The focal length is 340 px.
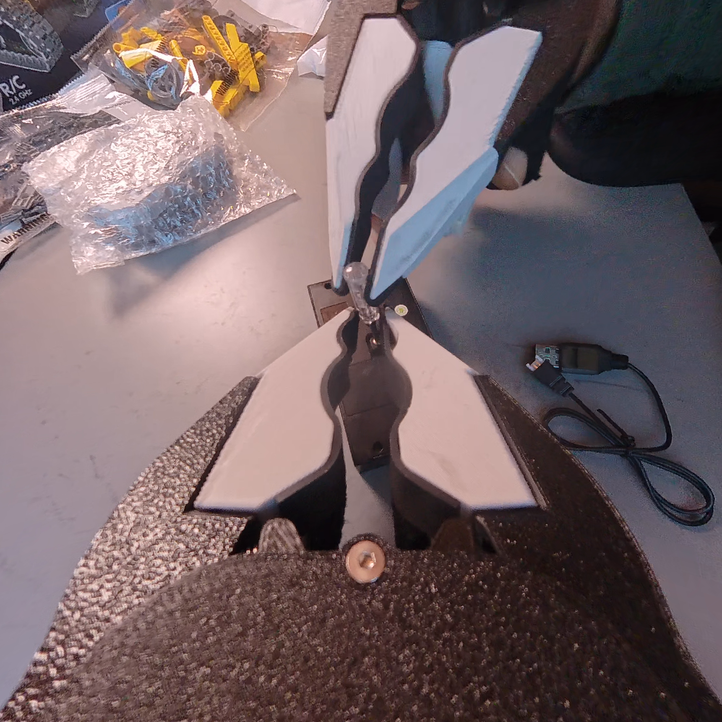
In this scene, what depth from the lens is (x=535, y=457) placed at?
0.073 meters

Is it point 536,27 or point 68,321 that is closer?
point 536,27

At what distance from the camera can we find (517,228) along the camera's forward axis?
0.764 feet

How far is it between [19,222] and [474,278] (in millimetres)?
335

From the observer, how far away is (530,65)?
0.338ft

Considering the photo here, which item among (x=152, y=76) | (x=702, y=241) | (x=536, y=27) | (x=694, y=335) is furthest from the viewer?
(x=152, y=76)

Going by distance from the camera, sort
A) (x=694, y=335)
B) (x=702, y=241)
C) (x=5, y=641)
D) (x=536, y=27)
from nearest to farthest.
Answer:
(x=536, y=27) < (x=5, y=641) < (x=694, y=335) < (x=702, y=241)

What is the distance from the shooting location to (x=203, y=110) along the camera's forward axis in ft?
0.863

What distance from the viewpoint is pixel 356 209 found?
119 millimetres

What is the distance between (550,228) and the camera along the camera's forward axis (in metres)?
0.231

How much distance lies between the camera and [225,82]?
12.58 inches

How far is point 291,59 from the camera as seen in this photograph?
1.129 ft

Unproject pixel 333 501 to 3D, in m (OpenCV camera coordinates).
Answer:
(-0.005, 0.030, 0.074)

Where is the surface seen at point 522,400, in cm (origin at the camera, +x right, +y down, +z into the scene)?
(8.8, 2.1, 18.0)

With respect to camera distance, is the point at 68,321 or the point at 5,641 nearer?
the point at 5,641

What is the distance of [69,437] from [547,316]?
0.280 m

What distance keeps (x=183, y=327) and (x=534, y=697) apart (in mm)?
229

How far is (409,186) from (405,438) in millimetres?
87

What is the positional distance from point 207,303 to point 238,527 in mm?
193

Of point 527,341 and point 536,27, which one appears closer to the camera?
point 536,27

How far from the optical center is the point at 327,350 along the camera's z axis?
10.8 centimetres

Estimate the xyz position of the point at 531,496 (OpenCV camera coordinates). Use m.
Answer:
(0.033, 0.026, 0.066)

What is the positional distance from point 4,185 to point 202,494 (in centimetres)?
35.3
